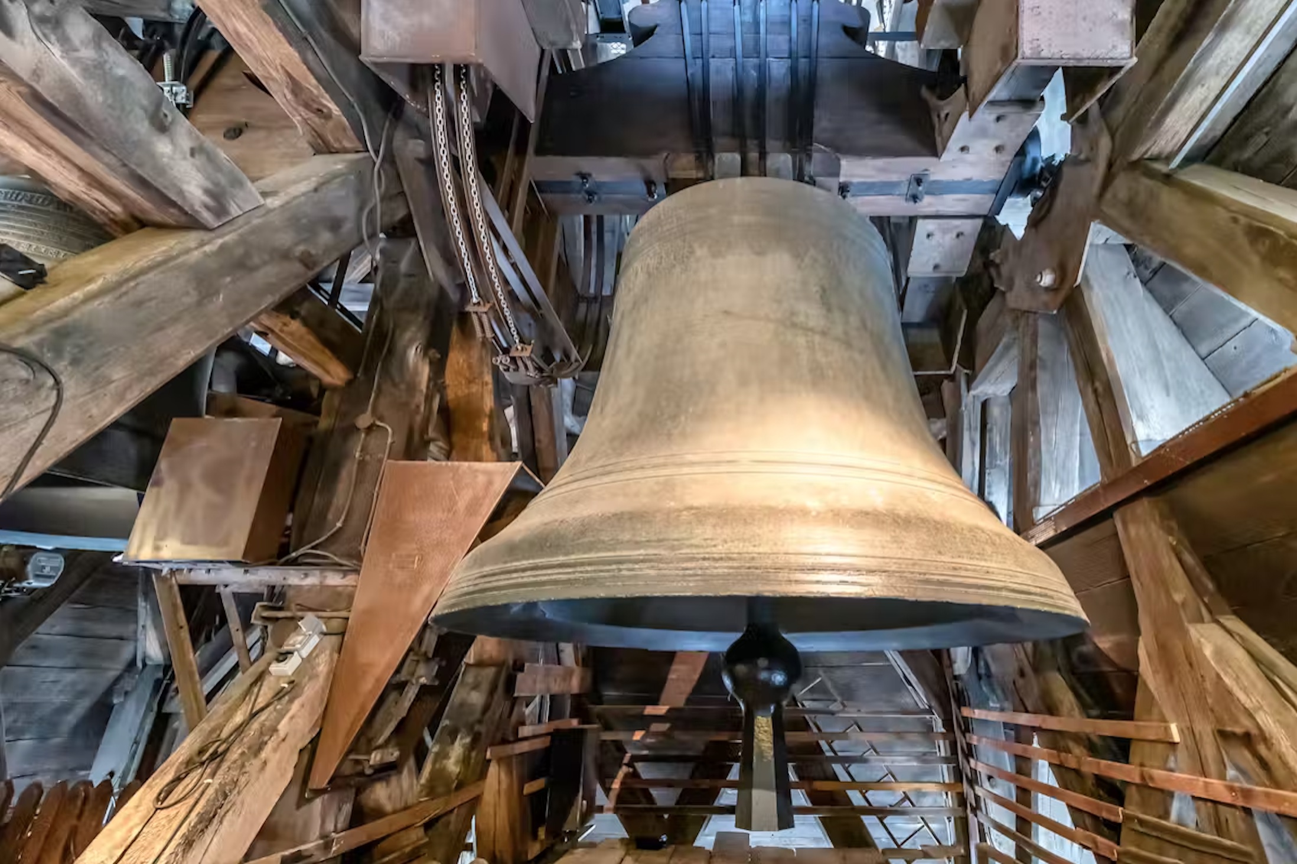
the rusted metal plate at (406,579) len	3.9 feet
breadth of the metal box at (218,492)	1.8 feet
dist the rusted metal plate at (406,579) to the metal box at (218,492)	2.3 feet
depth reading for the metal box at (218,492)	10.2 feet
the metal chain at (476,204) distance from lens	10.1 feet
